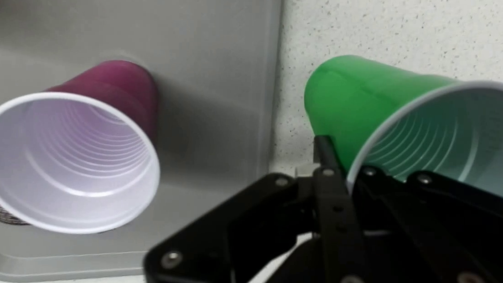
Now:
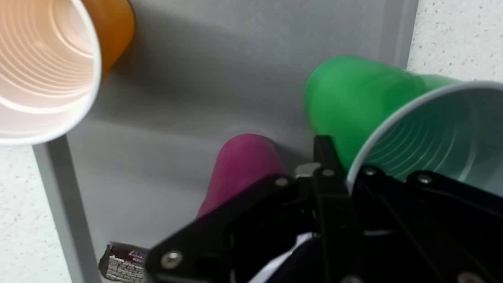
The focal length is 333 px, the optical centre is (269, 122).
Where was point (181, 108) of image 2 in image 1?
[38, 26]
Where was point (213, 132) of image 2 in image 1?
[78, 57]
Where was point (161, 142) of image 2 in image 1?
[19, 64]
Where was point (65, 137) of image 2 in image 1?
out of view
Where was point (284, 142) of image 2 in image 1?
[161, 73]
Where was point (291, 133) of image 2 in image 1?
[168, 63]
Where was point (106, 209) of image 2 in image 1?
out of view
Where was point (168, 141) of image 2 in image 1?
[27, 64]
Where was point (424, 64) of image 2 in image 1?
out of view
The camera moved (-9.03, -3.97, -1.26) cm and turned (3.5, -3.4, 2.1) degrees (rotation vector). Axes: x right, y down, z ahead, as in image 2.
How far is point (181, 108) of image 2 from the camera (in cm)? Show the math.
Match in image 1: (38, 26)
Lens distortion: small
Corrected for the turn = (38, 26) rotated by (-3.5, 3.4, -2.1) degrees = (66, 59)
Parallax in x = 66 - 181 = -115 px
Pixels from centre = 66 - 269 = -203 px
Depth = (focal length · move right - pixels from centre · move ahead) / parallax = (333 · (-9.03) - (-203) · (-1.26)) / (-115) = (-3006.99 - 255.78) / (-115) = -3262.77 / (-115) = 28.4 cm
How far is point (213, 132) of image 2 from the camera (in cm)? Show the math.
Match in image 1: (78, 57)
Lens distortion: small
Corrected for the turn = (78, 57) rotated by (-3.5, 3.4, -2.1) degrees = (103, 86)
Parallax in x = 103 - 213 = -110 px
Pixels from centre = 103 - 269 = -166 px
Depth = (focal length · move right - pixels from centre · move ahead) / parallax = (333 · (-9.03) - (-166) · (-1.26)) / (-110) = (-3006.99 - 209.16) / (-110) = -3216.15 / (-110) = 29.2 cm
